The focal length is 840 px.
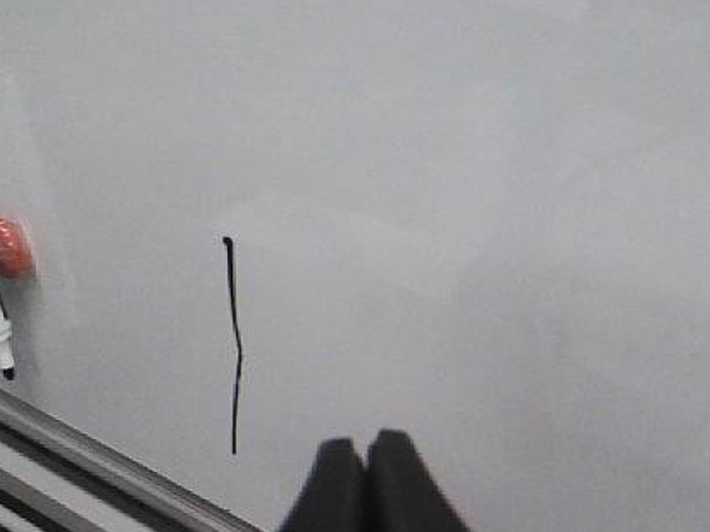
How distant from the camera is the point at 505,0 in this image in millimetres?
218

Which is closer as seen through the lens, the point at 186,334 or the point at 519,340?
the point at 519,340

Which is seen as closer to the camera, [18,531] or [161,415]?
[161,415]

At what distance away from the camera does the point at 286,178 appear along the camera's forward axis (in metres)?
0.279

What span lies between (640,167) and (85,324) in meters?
0.251

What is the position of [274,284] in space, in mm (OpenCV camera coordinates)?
(-29, 7, 303)

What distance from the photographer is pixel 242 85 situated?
273mm

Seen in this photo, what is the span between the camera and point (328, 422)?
318mm

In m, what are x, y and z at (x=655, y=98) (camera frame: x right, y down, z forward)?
(0.074, -0.041, 0.209)

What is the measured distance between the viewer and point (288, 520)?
0.293 feet

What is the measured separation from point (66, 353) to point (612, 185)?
10.53 inches

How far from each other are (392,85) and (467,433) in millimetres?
119

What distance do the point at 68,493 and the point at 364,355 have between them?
228 millimetres

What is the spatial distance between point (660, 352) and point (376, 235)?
9.2cm

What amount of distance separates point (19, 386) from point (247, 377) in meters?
0.153

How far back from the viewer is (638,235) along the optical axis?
225mm

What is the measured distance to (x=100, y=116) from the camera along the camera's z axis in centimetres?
31.4

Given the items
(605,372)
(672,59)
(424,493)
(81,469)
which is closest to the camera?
(424,493)

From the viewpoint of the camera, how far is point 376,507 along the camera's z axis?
92 millimetres

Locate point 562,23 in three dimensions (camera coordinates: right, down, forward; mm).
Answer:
(52, -61, 213)

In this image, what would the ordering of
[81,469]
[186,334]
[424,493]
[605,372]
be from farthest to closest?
1. [81,469]
2. [186,334]
3. [605,372]
4. [424,493]

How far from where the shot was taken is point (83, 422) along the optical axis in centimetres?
40.5
